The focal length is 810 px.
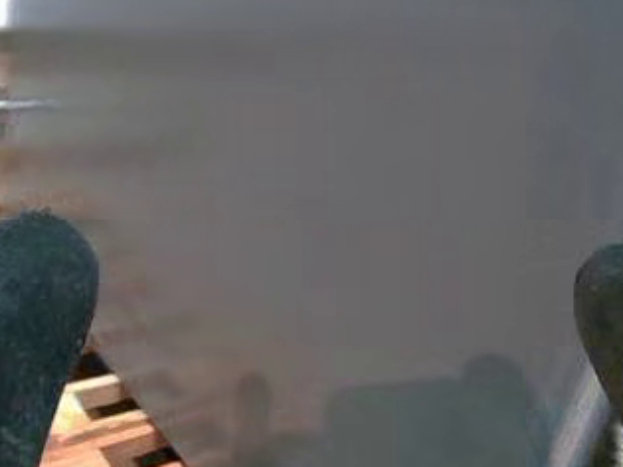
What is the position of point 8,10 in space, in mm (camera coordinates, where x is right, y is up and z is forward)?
(-198, 145, 512)

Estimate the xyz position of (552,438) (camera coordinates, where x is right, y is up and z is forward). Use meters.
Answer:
(0.062, -0.053, 0.214)

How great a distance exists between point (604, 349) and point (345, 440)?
197 mm

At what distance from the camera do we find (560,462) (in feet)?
0.697

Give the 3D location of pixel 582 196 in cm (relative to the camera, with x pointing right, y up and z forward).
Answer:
(6.5, 0.9, 19.6)

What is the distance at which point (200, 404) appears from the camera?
1.212ft

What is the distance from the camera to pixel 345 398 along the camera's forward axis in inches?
11.09

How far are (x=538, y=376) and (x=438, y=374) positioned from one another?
3.7 centimetres

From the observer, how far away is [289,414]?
311 mm

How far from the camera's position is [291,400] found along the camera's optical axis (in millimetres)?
309

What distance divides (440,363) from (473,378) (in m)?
0.013

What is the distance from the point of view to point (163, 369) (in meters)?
0.395

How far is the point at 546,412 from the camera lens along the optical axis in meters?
0.214

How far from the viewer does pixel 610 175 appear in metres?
0.189

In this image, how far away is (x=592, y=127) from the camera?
19.0 centimetres

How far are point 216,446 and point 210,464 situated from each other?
1.2cm
